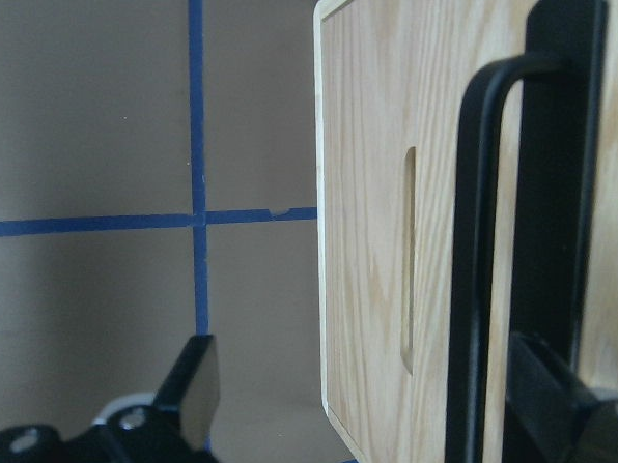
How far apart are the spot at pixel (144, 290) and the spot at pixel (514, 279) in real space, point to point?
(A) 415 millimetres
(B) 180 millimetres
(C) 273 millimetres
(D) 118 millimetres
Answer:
(C)
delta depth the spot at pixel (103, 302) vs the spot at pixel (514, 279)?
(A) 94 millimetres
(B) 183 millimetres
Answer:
(B)
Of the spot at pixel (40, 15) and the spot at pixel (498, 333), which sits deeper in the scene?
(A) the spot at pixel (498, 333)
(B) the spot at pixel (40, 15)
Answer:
(B)
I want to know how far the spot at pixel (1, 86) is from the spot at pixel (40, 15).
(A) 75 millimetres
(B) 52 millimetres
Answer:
(B)
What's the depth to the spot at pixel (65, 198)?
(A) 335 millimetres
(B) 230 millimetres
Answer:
(A)
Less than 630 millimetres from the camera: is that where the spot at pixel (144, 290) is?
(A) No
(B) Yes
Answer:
(B)
